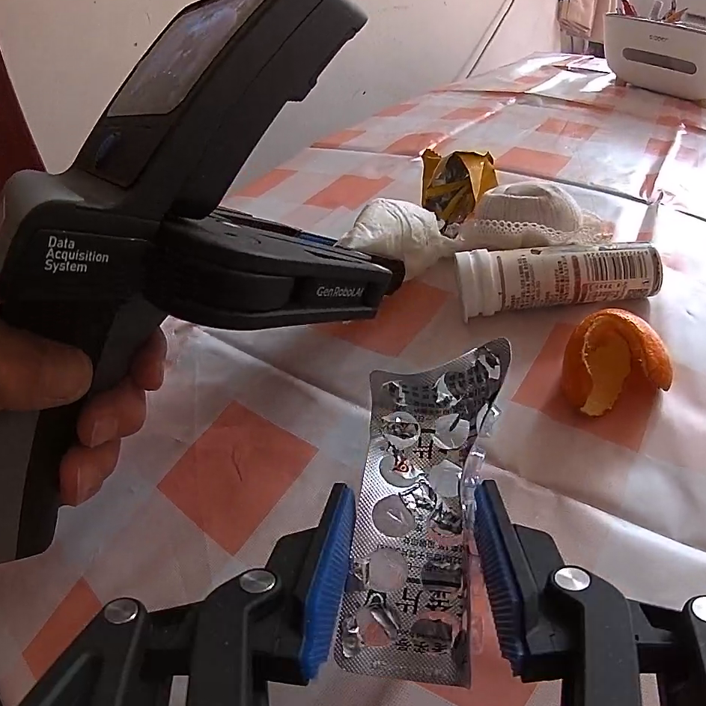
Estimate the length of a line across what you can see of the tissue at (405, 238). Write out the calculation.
Real size ~ 4.7 cm
Edge pixels: (358, 214), (441, 257)
Apparent size = sqrt((441 - 358)**2 + (257 - 214)**2) = 93 px
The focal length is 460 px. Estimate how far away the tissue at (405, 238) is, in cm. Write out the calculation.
Distance = focal length * real size / apparent size = 460 * 4.7 / 93 = 23.2 cm
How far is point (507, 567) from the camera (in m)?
0.08
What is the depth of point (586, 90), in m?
0.51
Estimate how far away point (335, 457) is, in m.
0.18
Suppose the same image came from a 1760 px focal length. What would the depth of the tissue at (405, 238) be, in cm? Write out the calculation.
Distance = focal length * real size / apparent size = 1760 * 4.7 / 93 = 88.9 cm
